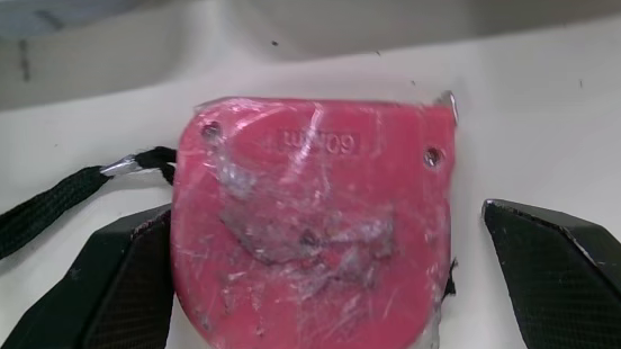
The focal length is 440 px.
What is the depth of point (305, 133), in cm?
8.5
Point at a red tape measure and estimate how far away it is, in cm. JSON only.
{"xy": [314, 231], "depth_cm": 8.3}
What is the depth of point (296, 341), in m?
0.083
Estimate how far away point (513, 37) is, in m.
0.111
